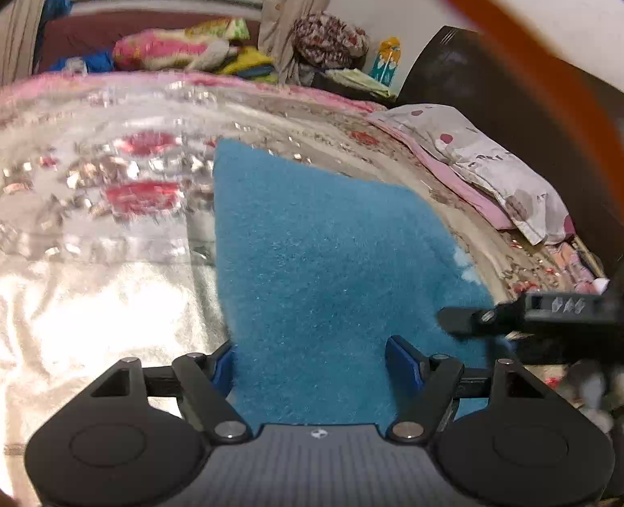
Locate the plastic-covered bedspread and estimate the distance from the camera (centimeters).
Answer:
(93, 182), 27.4 centimeters

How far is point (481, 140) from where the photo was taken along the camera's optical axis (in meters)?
0.78

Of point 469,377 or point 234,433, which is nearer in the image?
point 234,433

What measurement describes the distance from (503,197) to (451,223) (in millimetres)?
240

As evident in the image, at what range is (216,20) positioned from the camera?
1.43 meters

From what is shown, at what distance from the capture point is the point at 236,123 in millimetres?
553

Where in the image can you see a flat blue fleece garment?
(328, 247)

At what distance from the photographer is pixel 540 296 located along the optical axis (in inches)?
6.01

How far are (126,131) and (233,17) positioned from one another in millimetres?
1626

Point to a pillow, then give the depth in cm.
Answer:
[490, 166], 68.1 cm

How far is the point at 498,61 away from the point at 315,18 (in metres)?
1.19

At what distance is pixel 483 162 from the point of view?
698 millimetres

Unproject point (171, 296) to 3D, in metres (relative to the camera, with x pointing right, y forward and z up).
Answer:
(-0.101, 0.199, -0.029)

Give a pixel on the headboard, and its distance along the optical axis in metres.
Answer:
(470, 69), 1.065 metres

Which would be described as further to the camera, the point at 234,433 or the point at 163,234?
the point at 163,234

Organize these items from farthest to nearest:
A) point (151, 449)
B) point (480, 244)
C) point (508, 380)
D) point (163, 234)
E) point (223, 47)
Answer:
point (223, 47) > point (480, 244) > point (163, 234) > point (508, 380) > point (151, 449)

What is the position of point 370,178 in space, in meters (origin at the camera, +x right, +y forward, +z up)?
(0.109, 0.553, 0.143)

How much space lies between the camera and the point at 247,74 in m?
1.50

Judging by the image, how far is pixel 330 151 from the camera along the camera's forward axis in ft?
1.96

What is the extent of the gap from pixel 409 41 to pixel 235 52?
1032 millimetres

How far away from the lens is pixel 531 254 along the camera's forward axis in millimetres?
546
